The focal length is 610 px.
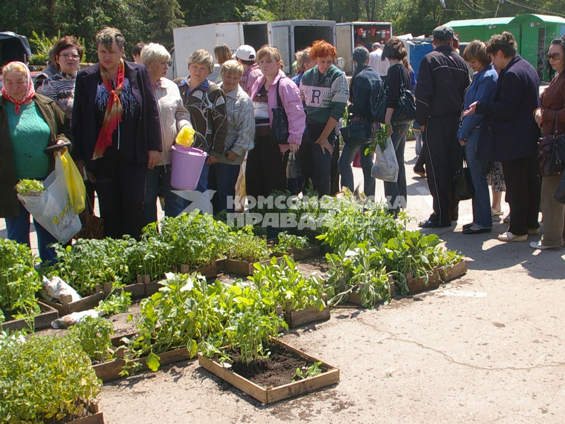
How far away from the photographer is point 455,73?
22.4 feet

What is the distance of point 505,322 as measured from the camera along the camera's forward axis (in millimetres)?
4529

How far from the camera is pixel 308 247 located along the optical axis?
6.28 meters

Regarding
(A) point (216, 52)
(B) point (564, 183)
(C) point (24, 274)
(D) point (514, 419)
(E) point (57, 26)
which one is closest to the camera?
(D) point (514, 419)

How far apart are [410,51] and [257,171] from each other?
17413mm

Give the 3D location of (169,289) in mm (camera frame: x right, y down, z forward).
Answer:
(-734, 504, 4024)

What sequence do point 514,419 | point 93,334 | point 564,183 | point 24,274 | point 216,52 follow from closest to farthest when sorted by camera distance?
point 514,419
point 93,334
point 24,274
point 564,183
point 216,52

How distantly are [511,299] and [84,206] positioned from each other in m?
3.76

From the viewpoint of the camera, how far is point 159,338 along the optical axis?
407 cm

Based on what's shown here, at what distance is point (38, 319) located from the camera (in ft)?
15.3

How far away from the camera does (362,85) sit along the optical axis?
7.31 metres

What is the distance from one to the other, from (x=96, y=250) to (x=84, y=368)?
6.71 feet

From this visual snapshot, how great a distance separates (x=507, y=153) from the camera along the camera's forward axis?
627 centimetres

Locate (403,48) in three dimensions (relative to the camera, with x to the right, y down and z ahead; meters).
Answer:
(1.48, -1.99, 7.46)

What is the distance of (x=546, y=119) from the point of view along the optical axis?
5.98m

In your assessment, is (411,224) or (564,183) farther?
(411,224)

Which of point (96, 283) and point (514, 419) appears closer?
point (514, 419)

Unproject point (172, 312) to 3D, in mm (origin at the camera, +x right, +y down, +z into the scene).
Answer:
(-700, 642, 3929)

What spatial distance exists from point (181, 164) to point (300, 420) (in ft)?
10.6

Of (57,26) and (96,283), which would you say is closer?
(96,283)

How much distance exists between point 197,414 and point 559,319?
2808 millimetres

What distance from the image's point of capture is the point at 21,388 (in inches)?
116

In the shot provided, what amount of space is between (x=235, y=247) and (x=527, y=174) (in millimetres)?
3224
